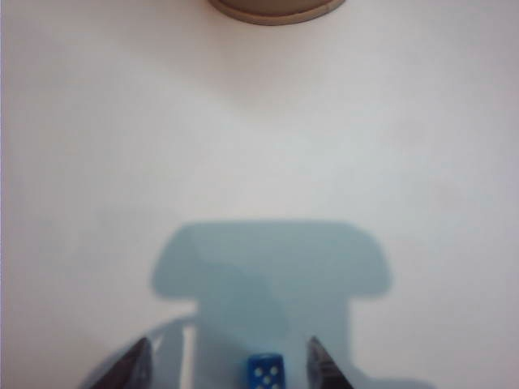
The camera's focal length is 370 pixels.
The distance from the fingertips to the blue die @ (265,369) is 2.8 cm.
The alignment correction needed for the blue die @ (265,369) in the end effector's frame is 0.9 cm to the right and 2.5 cm down.
